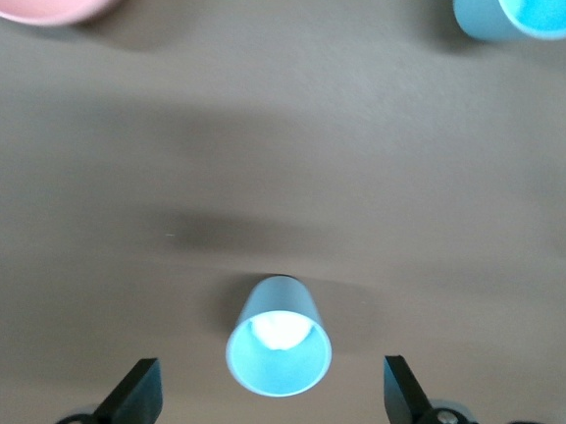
> Determine whether the brighter blue cup near (490, 13) is positioned to the right of the gripper in the frame.
Yes
> Do I correct left or right to get aligned with the pink bowl near (28, 5)?
Left
> What's the camera's distance to the brighter blue cup near (490, 13) in inches?
9.1 inches
> How much up-down offset separates the brighter blue cup near (490, 13) from the TCP's approach line in the tool frame in inches?
Up: 7.1 inches
